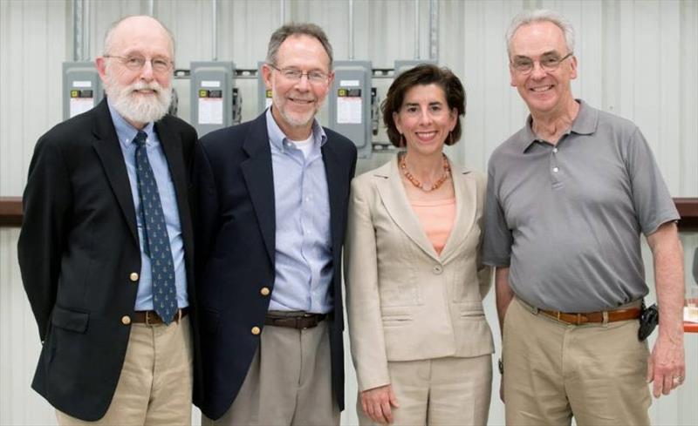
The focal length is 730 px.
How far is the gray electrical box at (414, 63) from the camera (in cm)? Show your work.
Opposite edges: (394, 74), (435, 61)
True size ≈ 20.4 cm
Size in the image = √((435 − 394)² + (74 − 61)²) = 43 px
Depth = focal length × true size / size in the image = 730 × 20.4 / 43 = 346.3 cm
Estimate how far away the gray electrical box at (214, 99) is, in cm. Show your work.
Opposite edges: (200, 61), (200, 136)
True size ≈ 36.8 cm
Size in the image = 136 − 61 = 75 px
Depth = focal length × true size / size in the image = 730 × 36.8 / 75 = 358.2 cm
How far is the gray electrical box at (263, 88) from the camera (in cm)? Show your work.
Opposite edges: (262, 60), (264, 110)
True size ≈ 24.1 cm
Size in the image = √((264 − 262)² + (110 − 60)²) = 50 px
Depth = focal length × true size / size in the image = 730 × 24.1 / 50 = 351.9 cm
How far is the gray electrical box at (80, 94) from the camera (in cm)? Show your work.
Opposite edges: (72, 61), (72, 117)
True size ≈ 27.6 cm
Size in the image = 117 − 61 = 56 px
Depth = focal length × true size / size in the image = 730 × 27.6 / 56 = 359.8 cm
